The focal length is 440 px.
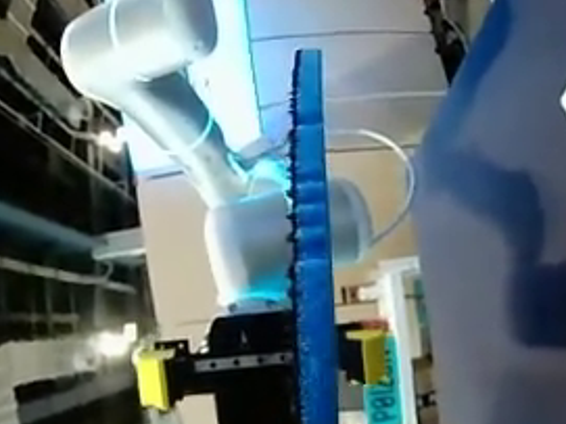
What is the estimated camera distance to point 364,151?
7.596 ft

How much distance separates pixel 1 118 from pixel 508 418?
5.18 m

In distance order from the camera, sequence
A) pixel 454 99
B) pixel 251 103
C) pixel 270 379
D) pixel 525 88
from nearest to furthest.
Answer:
pixel 270 379 < pixel 525 88 < pixel 454 99 < pixel 251 103

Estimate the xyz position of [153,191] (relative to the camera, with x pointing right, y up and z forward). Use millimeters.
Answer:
(-699, 129, 2329)

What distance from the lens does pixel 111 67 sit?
1.572 feet

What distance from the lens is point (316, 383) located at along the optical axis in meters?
0.08

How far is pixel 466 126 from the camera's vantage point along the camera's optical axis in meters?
0.69

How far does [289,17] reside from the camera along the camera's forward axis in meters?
2.54

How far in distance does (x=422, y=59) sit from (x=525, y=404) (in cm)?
236.3

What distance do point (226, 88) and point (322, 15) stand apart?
976mm

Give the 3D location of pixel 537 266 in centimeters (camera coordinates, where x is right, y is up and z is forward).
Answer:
(31.7, -5.8, 48.4)

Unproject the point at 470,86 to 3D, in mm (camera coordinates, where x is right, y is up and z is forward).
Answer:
(290, 211, 643)

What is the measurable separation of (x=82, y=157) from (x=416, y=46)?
4.66 m

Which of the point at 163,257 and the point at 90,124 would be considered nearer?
the point at 163,257

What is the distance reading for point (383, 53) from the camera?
248.5 centimetres

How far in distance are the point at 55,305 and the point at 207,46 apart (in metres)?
5.10

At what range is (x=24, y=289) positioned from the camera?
421.4cm

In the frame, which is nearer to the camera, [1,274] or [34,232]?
[1,274]

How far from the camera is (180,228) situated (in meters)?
2.32

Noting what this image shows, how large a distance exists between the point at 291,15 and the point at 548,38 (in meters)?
2.38

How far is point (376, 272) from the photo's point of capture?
1.92 metres

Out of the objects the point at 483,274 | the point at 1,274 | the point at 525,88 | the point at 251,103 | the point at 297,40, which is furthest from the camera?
the point at 1,274

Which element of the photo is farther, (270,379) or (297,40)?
(297,40)
